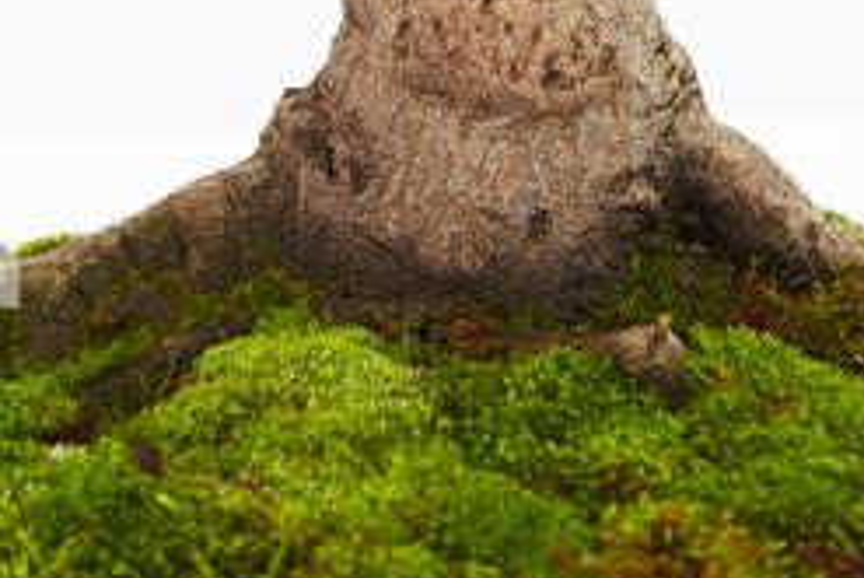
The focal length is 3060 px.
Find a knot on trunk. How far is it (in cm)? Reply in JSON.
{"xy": [505, 50], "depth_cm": 60.7}
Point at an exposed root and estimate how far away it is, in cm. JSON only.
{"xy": [148, 260], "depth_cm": 62.6}
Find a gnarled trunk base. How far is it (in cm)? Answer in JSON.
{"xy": [428, 239], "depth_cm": 61.1}
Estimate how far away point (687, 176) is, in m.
0.624
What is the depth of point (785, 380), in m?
0.562
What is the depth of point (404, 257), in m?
0.614
